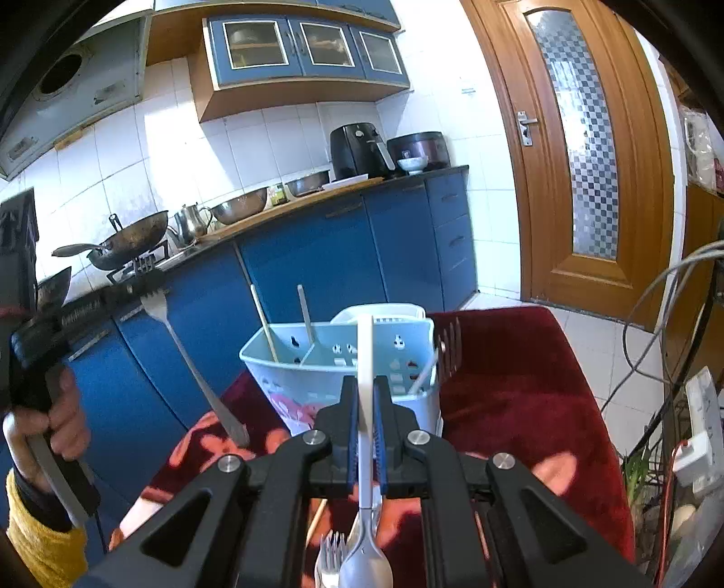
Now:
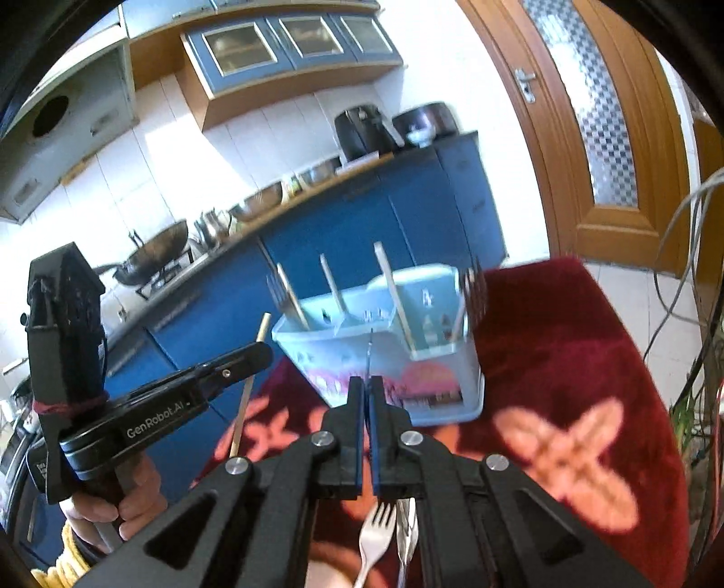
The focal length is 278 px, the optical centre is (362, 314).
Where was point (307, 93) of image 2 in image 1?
[309, 102]
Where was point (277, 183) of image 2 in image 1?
[263, 189]
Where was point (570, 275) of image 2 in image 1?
[541, 327]
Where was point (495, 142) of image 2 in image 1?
[484, 179]
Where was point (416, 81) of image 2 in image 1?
[419, 107]
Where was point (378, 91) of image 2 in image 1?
[379, 112]
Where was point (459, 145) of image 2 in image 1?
[447, 178]
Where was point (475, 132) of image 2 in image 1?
[466, 167]
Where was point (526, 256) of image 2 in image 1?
[496, 294]
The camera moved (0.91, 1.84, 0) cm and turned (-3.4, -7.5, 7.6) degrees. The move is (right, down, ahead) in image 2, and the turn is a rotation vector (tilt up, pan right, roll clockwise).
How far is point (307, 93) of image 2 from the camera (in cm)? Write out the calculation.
Match in image 1: (309, 102)
Lens distortion: too large to triangulate
Depth ≈ 111.2 cm
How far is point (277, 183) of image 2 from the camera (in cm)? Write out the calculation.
Match in image 1: (263, 189)
Lens distortion: too large to triangulate
Depth ≈ 81.8 cm
